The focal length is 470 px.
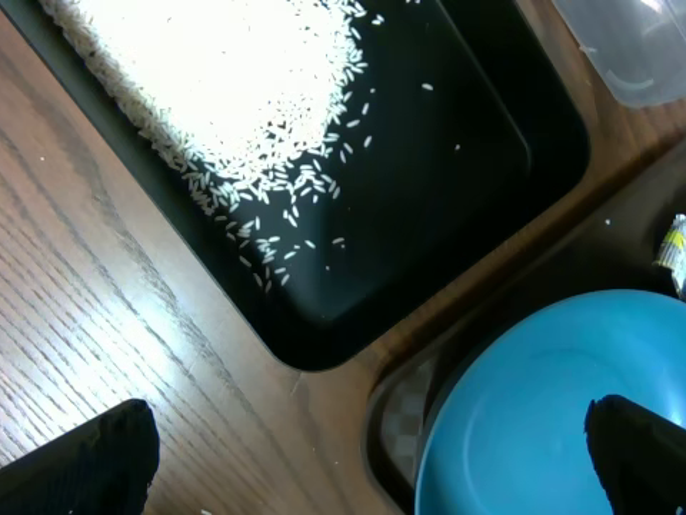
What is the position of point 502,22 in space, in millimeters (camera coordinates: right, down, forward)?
(78, -115, 222)

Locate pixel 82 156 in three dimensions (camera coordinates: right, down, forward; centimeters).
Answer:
(-12.6, -4.9, 23.1)

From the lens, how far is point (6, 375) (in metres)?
0.236

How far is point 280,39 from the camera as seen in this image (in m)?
0.234

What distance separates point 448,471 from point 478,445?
23mm

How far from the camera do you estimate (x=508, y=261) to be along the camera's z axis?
0.865ft

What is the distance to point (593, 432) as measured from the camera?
0.091 metres

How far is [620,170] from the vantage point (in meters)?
0.269

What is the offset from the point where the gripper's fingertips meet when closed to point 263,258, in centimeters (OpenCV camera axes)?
(-4.5, -3.4, 14.9)

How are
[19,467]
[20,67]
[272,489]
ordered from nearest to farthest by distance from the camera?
[19,467] < [20,67] < [272,489]

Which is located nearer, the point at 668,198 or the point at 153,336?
the point at 153,336

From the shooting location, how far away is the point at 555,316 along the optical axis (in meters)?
0.249

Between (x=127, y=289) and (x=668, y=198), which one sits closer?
(x=127, y=289)

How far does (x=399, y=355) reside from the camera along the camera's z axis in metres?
0.260

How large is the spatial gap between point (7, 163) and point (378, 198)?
17.9cm

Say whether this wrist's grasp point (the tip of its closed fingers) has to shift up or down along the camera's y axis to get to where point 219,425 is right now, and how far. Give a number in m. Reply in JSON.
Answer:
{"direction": "down", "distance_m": 0.056}

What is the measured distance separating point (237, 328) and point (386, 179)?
0.365ft

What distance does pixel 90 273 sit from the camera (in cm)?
23.6

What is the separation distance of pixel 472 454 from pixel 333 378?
9.4 centimetres

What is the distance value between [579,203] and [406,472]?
18.7 centimetres

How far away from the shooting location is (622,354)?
26.8 cm

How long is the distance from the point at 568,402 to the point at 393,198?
0.163 metres

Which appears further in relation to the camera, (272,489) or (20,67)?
(272,489)

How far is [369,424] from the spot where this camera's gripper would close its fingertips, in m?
0.174

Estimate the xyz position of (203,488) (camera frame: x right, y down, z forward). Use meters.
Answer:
(-0.075, 0.124, 0.252)

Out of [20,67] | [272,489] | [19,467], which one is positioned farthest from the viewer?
[272,489]

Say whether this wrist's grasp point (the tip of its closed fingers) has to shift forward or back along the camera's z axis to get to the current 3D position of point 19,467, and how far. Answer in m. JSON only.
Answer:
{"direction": "back", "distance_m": 0.023}
